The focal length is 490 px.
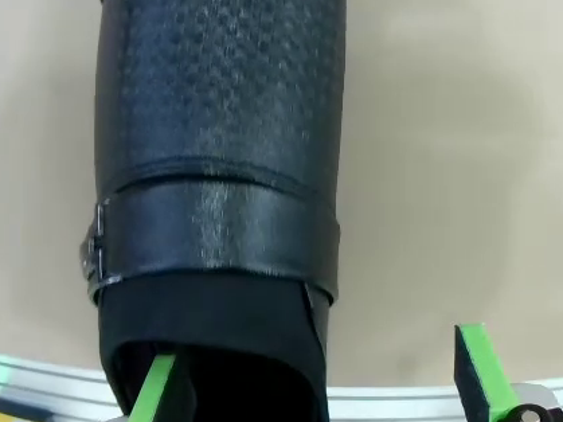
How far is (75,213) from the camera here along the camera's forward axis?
20.5 cm

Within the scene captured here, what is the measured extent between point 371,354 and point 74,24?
20.3cm

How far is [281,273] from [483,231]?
12.6 centimetres

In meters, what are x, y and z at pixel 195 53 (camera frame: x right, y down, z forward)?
(-0.023, -0.041, 0.120)

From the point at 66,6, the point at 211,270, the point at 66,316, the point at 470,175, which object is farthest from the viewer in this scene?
the point at 66,316

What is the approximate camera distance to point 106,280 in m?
0.122

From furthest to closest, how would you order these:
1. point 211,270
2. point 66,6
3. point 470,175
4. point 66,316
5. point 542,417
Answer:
1. point 66,316
2. point 470,175
3. point 66,6
4. point 211,270
5. point 542,417

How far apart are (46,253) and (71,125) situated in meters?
0.065

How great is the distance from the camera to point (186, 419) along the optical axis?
4.84 inches

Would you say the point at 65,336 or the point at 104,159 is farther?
the point at 65,336

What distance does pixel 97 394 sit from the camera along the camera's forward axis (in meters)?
0.434

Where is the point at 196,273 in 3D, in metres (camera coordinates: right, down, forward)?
(-0.020, 0.015, 0.114)

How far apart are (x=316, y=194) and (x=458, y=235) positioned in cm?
10.5

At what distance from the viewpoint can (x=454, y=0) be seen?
16.7 centimetres

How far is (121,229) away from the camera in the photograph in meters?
0.121

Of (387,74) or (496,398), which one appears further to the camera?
(387,74)

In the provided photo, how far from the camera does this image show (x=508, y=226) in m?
0.204

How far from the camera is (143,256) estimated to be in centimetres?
11.7

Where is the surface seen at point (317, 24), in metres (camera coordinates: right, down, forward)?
(0.010, -0.052, 0.129)

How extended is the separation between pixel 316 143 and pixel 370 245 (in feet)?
0.299

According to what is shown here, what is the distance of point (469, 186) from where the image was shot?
0.197 meters

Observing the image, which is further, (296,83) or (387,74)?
(387,74)
